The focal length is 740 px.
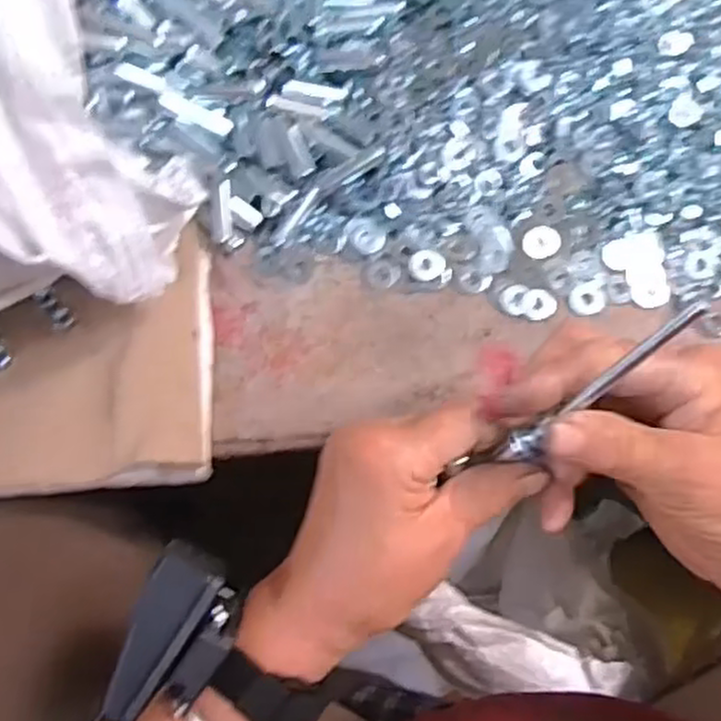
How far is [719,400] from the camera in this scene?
29.2 centimetres

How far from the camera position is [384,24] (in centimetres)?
49.5

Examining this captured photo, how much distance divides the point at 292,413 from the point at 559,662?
27.3cm

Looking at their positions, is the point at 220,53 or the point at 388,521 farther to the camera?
the point at 220,53

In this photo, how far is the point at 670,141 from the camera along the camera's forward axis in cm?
44.0

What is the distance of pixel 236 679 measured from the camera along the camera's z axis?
1.007ft

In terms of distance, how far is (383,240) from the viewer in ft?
1.470

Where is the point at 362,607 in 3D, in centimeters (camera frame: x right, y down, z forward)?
(0.1, 10.0, 30.0)

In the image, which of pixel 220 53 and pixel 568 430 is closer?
pixel 568 430

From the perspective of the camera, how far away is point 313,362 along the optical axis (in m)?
0.418

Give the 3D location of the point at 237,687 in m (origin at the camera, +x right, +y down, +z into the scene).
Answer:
(-0.051, 0.136, 0.307)

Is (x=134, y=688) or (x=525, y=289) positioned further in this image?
(x=525, y=289)

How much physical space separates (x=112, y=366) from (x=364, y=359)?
0.141 meters

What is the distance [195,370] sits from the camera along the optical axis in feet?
1.348

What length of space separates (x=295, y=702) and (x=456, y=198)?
29.1 centimetres

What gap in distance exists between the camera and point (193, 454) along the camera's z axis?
1.289 feet

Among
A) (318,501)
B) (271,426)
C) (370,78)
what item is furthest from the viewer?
(370,78)

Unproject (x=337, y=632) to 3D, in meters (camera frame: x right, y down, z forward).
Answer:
(-0.009, 0.112, 0.305)

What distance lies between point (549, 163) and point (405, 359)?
15.2 cm

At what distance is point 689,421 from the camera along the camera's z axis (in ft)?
0.971

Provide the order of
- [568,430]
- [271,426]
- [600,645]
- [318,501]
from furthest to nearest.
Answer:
[600,645]
[271,426]
[318,501]
[568,430]

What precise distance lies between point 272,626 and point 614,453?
0.158m

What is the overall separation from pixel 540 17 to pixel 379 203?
0.150 m
